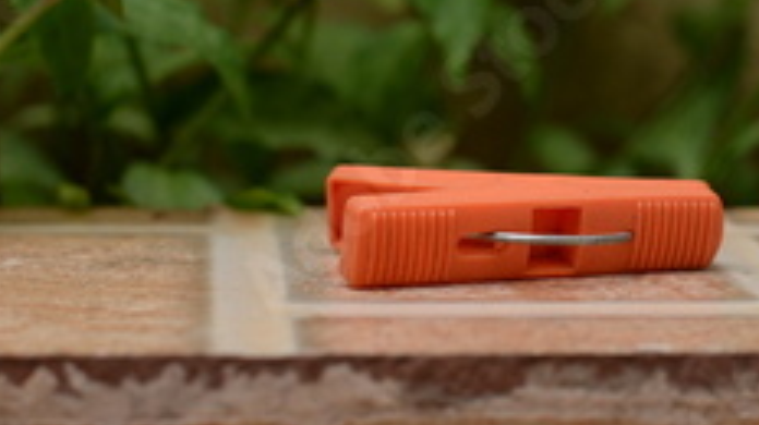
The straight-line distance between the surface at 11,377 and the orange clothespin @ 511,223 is 10.5 cm.
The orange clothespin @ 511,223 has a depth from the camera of 52.6 cm.
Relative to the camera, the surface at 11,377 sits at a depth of 47.0 cm.
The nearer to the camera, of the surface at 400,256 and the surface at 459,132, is the surface at 400,256.
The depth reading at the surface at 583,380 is 47.5 cm.
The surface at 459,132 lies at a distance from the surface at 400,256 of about 21.6 cm.
